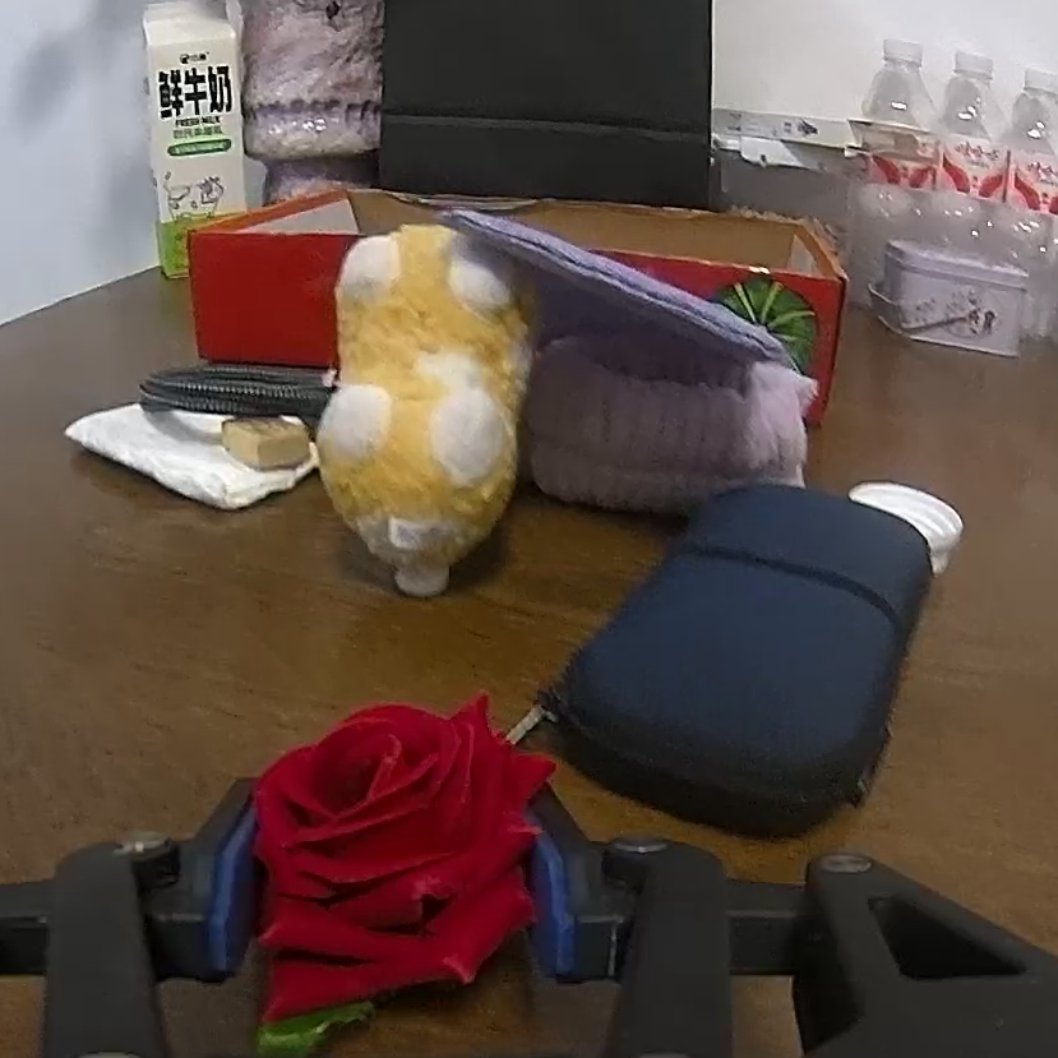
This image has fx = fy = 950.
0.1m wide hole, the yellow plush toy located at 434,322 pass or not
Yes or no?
yes
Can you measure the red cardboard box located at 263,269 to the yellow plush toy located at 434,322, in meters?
I get 0.239m.
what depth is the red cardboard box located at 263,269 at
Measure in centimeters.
The depth is 46.7cm.
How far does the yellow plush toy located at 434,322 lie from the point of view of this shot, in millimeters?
Roughly 258mm.
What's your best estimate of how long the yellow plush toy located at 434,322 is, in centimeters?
close to 10.6cm
